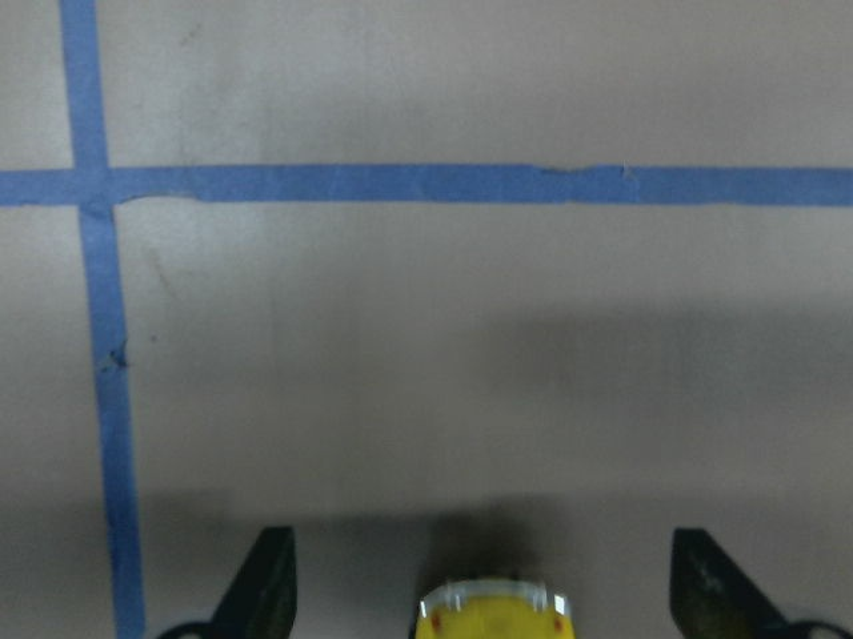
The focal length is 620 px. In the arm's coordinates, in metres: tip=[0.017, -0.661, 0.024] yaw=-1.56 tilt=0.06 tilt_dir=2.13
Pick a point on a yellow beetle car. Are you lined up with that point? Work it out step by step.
Yellow beetle car: at (477, 609)
Spot straight below the gripper: (475, 501)
Gap right in the picture ~ 0.000 m
Gap up in the picture ~ -0.024 m
Picture right, in the arm's axes = (cos(yaw), sin(yaw)) = (cos(-1.56), sin(-1.56)) = (0.011, -1.000)
Picture up, in the arm's axes = (-sin(yaw), cos(yaw)) = (1.000, 0.011)
Move = gap right * picture right + gap up * picture up = 0.000 * (0.011, -1.000) + (-0.024) * (1.000, 0.011) = (-0.024, 0.000) m
New position = tip + move = (0.017, -0.661) + (-0.024, 0.000) = (-0.007, -0.661) m
Distance to move = sqrt((-0.024)**2 + 0.000**2) = 0.024 m
Lined up (within 0.02 m)? 0.024 >= 0.02, so no
